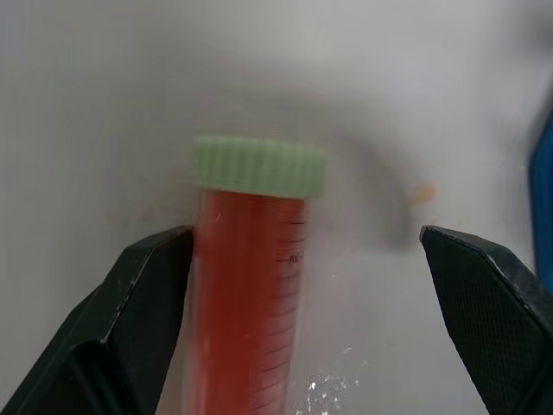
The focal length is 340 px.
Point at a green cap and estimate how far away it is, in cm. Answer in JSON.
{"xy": [240, 164], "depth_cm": 8.2}
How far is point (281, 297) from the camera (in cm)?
9.2
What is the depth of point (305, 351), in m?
0.11
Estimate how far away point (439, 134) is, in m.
0.11
